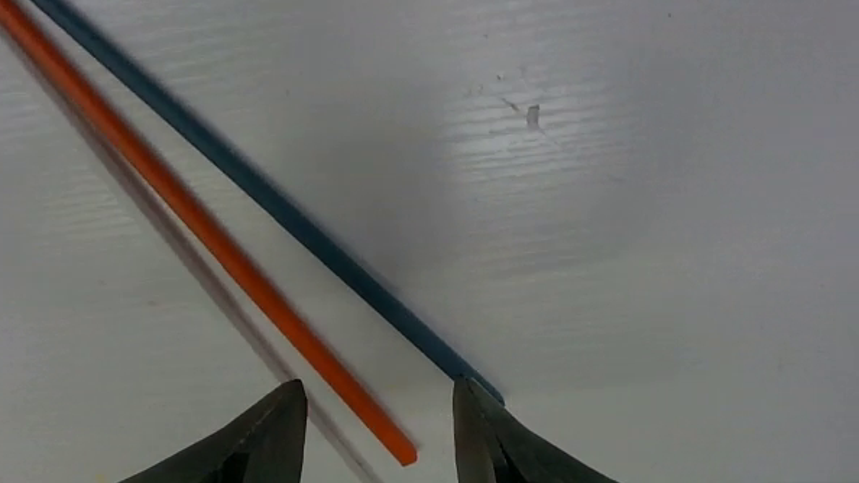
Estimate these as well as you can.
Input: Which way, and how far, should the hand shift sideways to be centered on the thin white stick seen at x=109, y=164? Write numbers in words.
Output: Left: seven centimetres
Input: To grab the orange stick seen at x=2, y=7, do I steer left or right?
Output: Left
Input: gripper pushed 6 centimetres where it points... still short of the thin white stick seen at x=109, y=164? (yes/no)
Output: No
